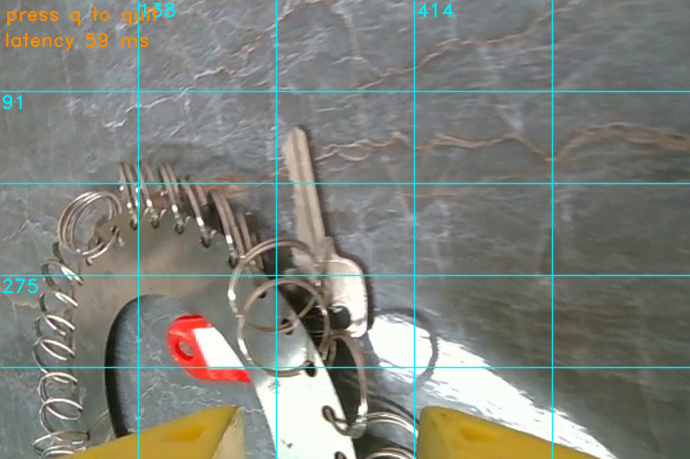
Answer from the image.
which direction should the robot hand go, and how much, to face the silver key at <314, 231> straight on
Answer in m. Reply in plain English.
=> Slide 0.004 m to the left and 0.015 m up.
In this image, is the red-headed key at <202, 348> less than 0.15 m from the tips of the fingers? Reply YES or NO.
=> YES
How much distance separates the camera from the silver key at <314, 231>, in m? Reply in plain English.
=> Roughly 0.132 m.
